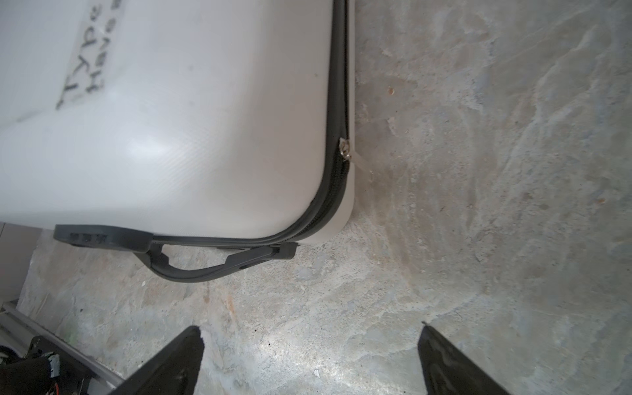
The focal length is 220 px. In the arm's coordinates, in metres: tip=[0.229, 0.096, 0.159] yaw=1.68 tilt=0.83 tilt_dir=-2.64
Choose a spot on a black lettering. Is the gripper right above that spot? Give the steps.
Black lettering: at (84, 62)
Where the gripper would land: (359, 305)
Error right in the image ≈ -0.059 m
Error up in the image ≈ 0.097 m
Image right, in the arm's axes = (cos(yaw), sin(yaw)) = (cos(1.68), sin(1.68)) = (-0.109, 0.994)
Image up, in the arm's axes = (-sin(yaw), cos(yaw)) = (-0.994, -0.109)
Move = error right * image right + error up * image up = -0.059 * (-0.109, 0.994) + 0.097 * (-0.994, -0.109) = (-0.090, -0.069) m
New position = tip + move = (0.229, 0.096) + (-0.090, -0.069) = (0.139, 0.027) m
Distance to move = sqrt((-0.090)^2 + (-0.069)^2) = 0.113 m
Lined up (within 0.02 m)? 0.113 >= 0.02, so no
